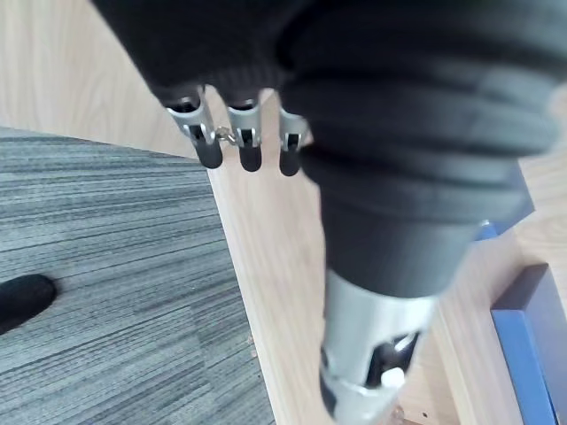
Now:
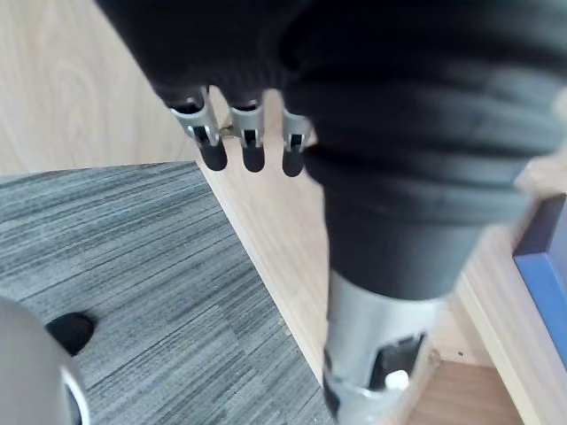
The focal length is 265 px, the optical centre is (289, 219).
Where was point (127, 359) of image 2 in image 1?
[81, 340]
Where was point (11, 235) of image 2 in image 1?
[5, 186]
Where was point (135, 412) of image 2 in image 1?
[74, 400]
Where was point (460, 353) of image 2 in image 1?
[424, 414]
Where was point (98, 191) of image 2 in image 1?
[103, 167]
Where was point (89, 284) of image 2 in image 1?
[67, 254]
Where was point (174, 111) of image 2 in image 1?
on the gripper
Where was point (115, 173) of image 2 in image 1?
[124, 155]
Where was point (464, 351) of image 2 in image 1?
[429, 411]
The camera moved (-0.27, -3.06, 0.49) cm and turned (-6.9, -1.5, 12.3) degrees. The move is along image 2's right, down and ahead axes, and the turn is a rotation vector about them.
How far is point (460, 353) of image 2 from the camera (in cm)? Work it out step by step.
Same point in image 1: (424, 414)
Lens distortion: small
Corrected for the turn = (424, 414) rotated by (6.9, 1.5, -12.3) degrees = (456, 340)
Shift in y = 340 − 353 = -13 px
Pixels from centre = 340 − 219 = 121 px
Depth = (focal length × move down − pixels from centre × move ahead) ÷ shift = (265 × (-3.06) − 121 × 0.49) ÷ (-13) = (-810.9 − 59.29) ÷ (-13) = -870.19 ÷ (-13) = 66.9 cm
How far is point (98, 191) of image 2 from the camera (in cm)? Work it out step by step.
Same point in image 1: (103, 167)
Lens distortion: small
Corrected for the turn = (103, 167) rotated by (6.9, 1.5, -12.3) degrees = (99, 175)
Shift in y = 175 − 191 = -16 px
Pixels from centre = 175 − 219 = -44 px
Depth = (focal length × move down − pixels from centre × move ahead) ÷ shift = (265 × (-3.06) − (-44) × 0.49) ÷ (-16) = (-810.9 − (-21.56)) ÷ (-16) = -789.34 ÷ (-16) = 49.3 cm
